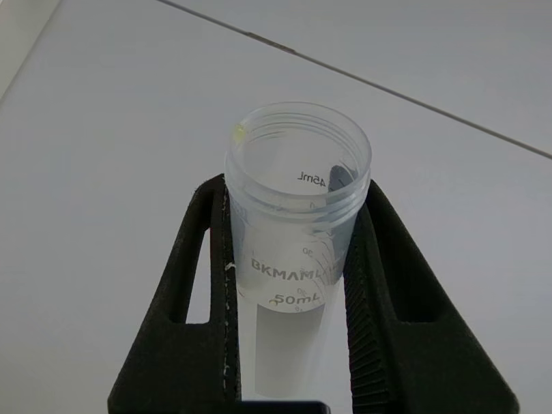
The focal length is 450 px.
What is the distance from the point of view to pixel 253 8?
399 millimetres

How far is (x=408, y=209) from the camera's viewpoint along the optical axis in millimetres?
388

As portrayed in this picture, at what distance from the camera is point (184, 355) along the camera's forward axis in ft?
0.336

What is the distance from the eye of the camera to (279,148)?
0.536ft

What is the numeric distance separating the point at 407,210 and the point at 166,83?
0.744 feet

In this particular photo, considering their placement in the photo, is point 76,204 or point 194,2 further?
point 194,2

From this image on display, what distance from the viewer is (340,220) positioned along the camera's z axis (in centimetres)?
13.8

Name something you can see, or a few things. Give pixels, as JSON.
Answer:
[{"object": "clear test tube", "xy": [295, 226]}]

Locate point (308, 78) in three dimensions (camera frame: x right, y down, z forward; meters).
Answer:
(0.028, -0.113, 0.395)

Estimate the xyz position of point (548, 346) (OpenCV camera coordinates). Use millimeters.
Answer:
(229, 117, 387)

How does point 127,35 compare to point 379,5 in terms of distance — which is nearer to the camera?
point 127,35

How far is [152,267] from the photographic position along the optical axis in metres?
0.309

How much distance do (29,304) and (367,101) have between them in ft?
1.040

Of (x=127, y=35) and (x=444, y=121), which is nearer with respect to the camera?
(x=127, y=35)

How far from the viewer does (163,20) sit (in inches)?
14.50

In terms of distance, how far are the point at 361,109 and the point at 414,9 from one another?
13.7 centimetres

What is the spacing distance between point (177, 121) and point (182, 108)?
0.040 ft

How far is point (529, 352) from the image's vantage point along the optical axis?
38.0 centimetres
